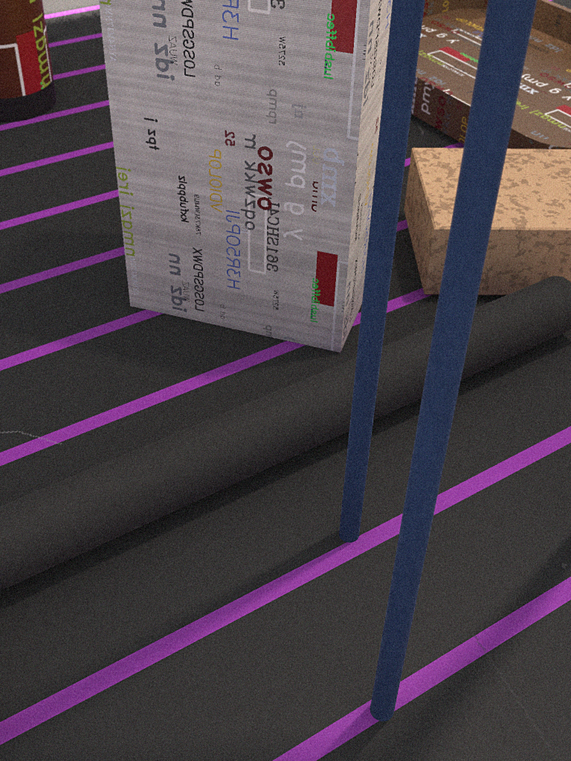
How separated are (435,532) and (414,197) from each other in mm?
189

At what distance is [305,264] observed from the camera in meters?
0.369

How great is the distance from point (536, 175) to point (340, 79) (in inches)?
6.11

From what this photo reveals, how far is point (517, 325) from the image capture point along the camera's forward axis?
14.76 inches

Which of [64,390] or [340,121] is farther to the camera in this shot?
[64,390]

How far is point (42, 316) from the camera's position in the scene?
40.7cm

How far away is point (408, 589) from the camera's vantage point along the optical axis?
22.6 cm

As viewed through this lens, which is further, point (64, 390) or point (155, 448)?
point (64, 390)

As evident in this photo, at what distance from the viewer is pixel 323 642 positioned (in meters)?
0.287

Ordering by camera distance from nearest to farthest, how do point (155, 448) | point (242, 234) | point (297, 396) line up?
point (155, 448), point (297, 396), point (242, 234)

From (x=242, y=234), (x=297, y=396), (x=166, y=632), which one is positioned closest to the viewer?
(x=166, y=632)

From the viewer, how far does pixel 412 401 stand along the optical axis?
0.359 metres

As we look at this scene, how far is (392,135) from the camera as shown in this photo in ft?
0.714

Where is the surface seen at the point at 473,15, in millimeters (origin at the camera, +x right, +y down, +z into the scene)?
(139, -269, 684)

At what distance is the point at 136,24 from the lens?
327 mm

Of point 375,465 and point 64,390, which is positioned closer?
point 375,465

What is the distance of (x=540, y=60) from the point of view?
62.4 cm

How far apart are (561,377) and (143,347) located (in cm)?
17.6

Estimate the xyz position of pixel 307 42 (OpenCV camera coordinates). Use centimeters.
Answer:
(0.7, -11.4, 31.1)

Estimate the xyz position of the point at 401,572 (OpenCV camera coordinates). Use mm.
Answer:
(28, 46, 222)

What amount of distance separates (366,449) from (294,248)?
0.110 meters

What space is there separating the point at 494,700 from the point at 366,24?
0.705 ft
